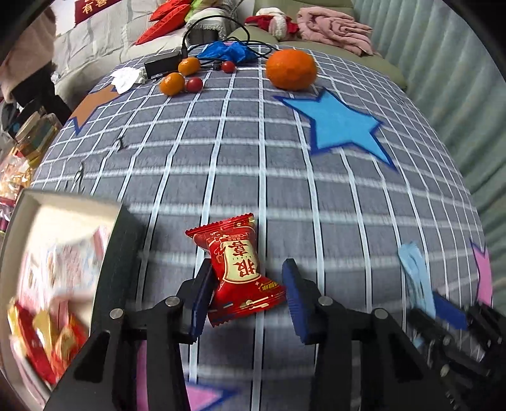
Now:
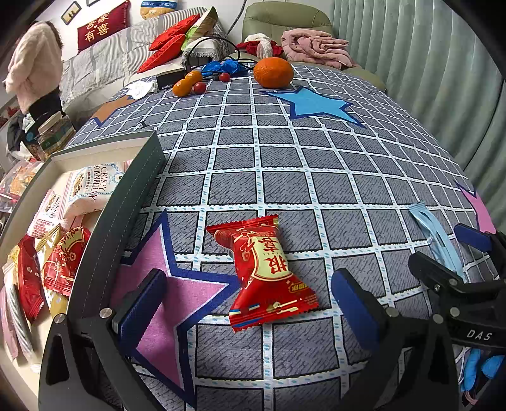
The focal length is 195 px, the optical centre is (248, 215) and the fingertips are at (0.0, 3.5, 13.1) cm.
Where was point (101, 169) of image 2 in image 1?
[69, 252]
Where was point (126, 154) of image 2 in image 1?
[100, 210]
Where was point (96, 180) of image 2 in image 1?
[69, 269]
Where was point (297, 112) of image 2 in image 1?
[319, 140]
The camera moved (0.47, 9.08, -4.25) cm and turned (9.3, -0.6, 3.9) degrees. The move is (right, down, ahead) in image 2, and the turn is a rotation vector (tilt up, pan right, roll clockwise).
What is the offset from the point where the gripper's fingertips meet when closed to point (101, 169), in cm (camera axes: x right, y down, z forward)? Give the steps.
In image 1: (69, 252)
Lens distortion: too large to triangulate
Depth by eye ≈ 13.2 cm
Right of the camera ≈ -13.0 cm
Down from the camera ≈ -4.1 cm
From the fingertips = (right, down, depth) - fingertips = (-13.0, -4.1, 13.2) - (0.0, 3.5, 13.1) = (-13.0, -7.6, 0.1) cm
Between the fingers? no
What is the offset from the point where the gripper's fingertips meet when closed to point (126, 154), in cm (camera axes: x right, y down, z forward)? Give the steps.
In image 1: (100, 210)
Lens distortion: too large to triangulate
Depth by eye ≈ 16.8 cm
Right of the camera ≈ -12.8 cm
Down from the camera ≈ -6.4 cm
From the fingertips = (right, down, depth) - fingertips = (-12.8, -6.4, 16.8) - (0.0, 3.5, 13.1) = (-12.8, -9.9, 3.7) cm
Between the fingers? no
